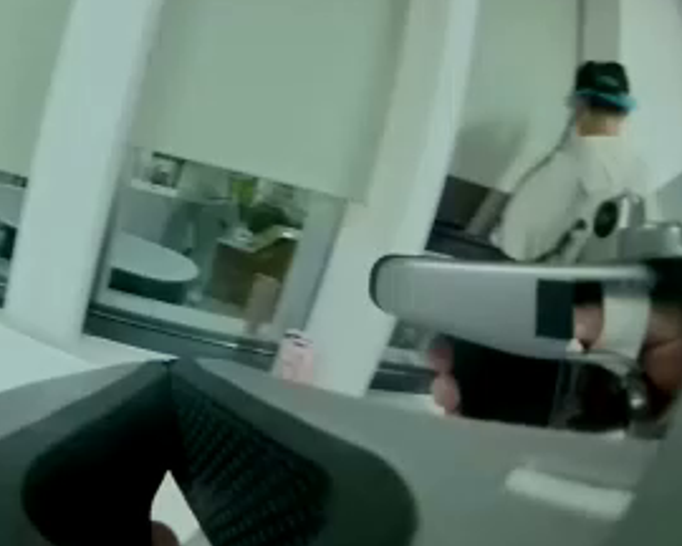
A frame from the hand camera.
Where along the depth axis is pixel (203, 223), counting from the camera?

1376 mm

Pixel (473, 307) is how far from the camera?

155 mm

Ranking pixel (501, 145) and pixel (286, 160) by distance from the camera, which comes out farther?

pixel (501, 145)

